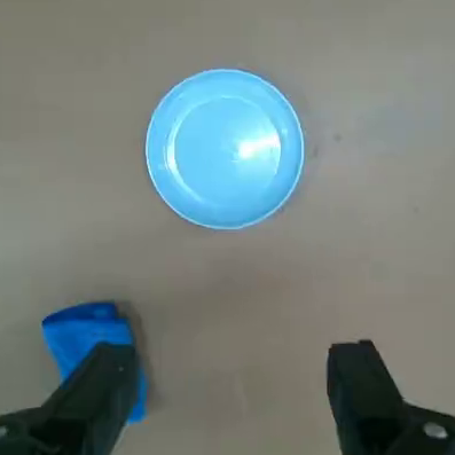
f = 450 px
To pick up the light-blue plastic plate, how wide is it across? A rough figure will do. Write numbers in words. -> eight inches
